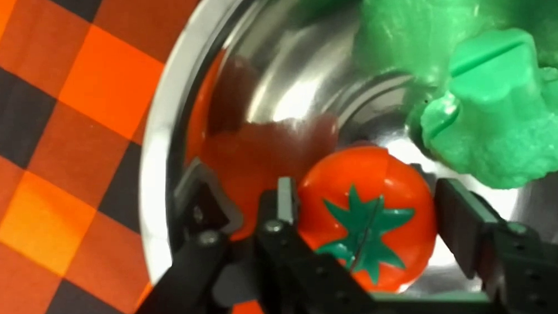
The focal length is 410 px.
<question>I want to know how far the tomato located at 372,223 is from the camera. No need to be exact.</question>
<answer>151 mm</answer>
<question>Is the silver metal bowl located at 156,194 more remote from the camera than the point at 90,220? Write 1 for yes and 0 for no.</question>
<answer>0</answer>
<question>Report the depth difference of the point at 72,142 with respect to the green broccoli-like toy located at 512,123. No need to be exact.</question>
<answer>72 mm</answer>
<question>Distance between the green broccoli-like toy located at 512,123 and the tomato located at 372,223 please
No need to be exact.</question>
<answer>60 mm</answer>
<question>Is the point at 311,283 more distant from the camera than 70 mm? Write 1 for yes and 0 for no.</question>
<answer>1</answer>
